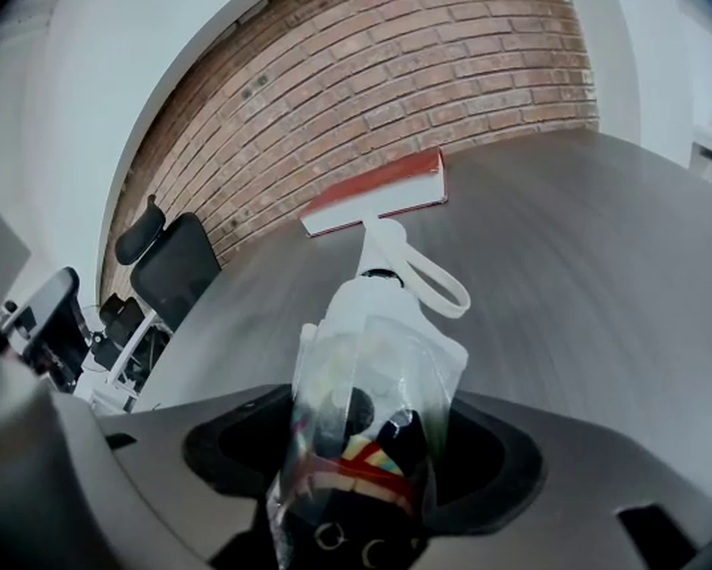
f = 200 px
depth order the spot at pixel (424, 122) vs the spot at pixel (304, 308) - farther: The spot at pixel (424, 122)
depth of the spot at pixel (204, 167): 0.655 metres
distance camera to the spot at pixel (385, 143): 0.562 metres
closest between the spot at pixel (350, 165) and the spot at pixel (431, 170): The spot at pixel (431, 170)
